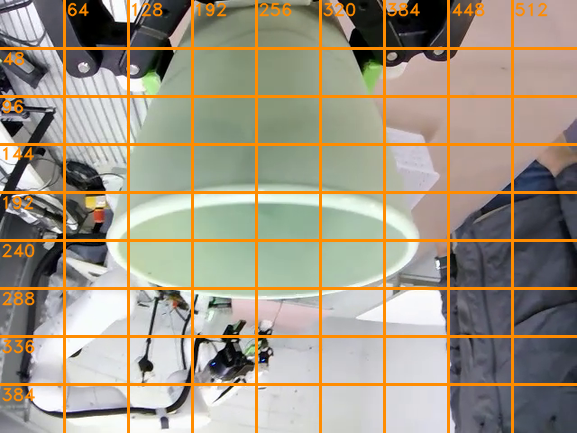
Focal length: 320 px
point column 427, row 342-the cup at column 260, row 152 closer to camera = The cup at column 260, row 152.
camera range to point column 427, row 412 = 85 inches.
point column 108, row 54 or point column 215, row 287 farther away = Point column 215, row 287.
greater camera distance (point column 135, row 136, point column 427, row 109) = Point column 135, row 136.
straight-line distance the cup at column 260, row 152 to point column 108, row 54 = 3 inches.
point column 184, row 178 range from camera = 2 inches.
